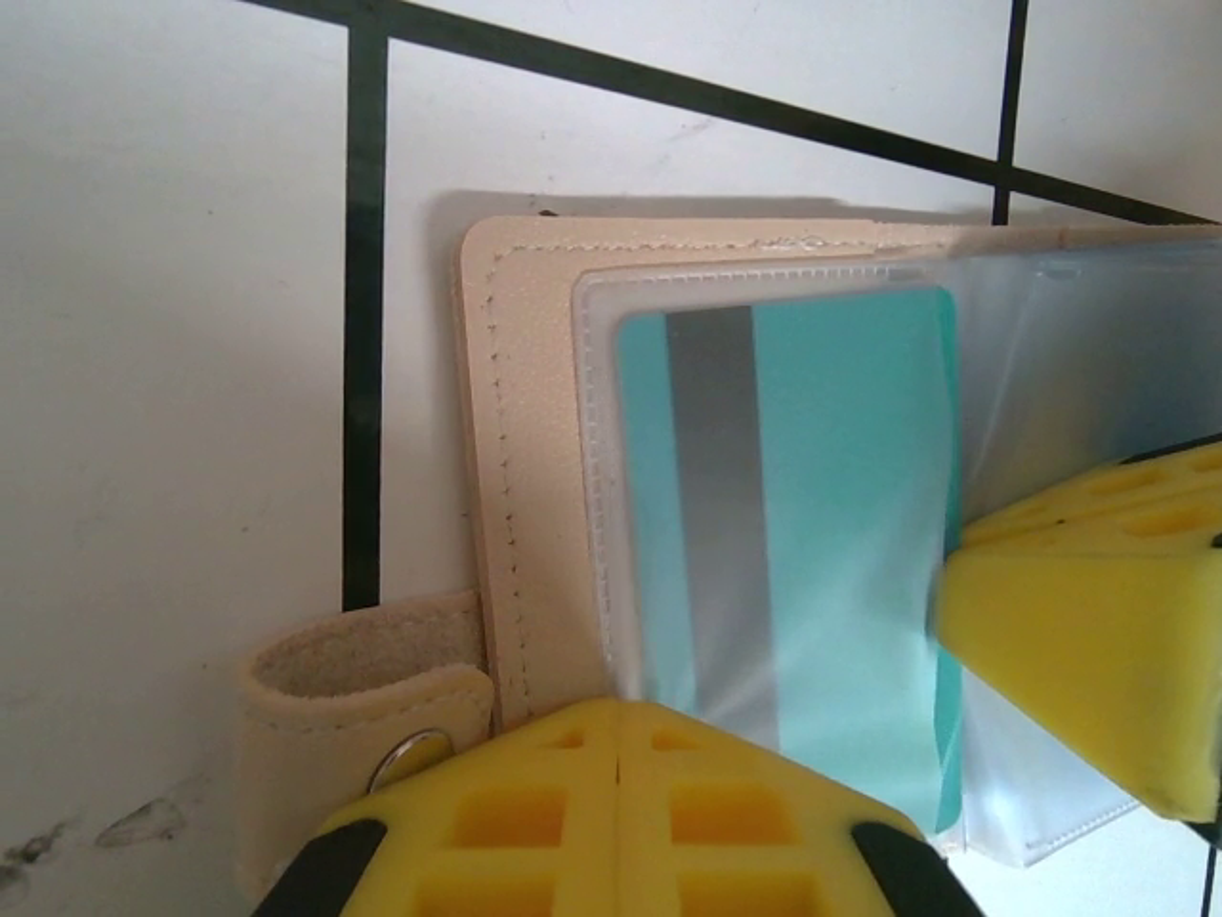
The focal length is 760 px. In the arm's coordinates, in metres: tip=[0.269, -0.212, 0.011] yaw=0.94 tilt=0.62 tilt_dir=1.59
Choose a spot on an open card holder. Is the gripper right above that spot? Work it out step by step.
Open card holder: at (526, 421)
Going straight down, the gripper lands at: (604, 726)
Offset right in the picture: about -0.013 m
Offset up in the picture: about 0.039 m
Picture right, in the arm's axes = (cos(yaw), sin(yaw)) = (cos(0.94), sin(0.94)) = (0.590, 0.808)
Picture up, in the arm's axes = (-sin(yaw), cos(yaw)) = (-0.808, 0.590)
Move = offset right * picture right + offset up * picture up = -0.013 * (0.590, 0.808) + 0.039 * (-0.808, 0.590) = (-0.039, 0.013) m
Target = tip + move = (0.269, -0.212) + (-0.039, 0.013) = (0.230, -0.199) m
Distance to move = sqrt((-0.039)^2 + 0.013^2) = 0.041 m
Lined up (within 0.02 m)? 0.041 >= 0.02, so no
